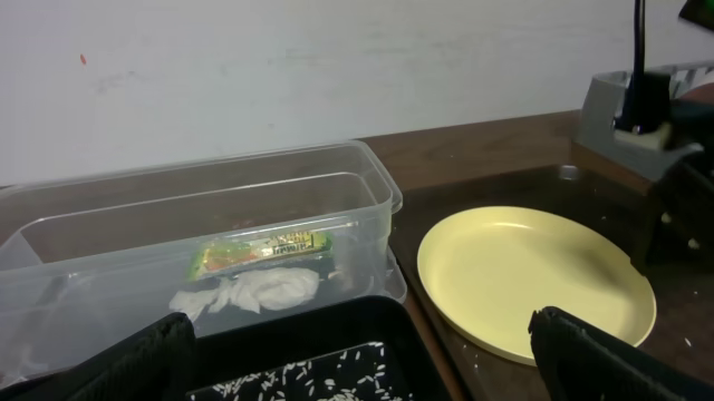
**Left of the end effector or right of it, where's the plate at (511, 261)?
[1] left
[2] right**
2

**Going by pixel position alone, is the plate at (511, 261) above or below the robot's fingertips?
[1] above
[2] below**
1

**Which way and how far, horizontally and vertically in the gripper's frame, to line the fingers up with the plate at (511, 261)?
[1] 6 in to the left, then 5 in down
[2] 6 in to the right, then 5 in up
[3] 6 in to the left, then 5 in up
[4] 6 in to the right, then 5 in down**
4

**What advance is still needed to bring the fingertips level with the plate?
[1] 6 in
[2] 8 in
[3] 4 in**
2

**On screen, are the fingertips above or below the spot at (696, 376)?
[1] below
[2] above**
2

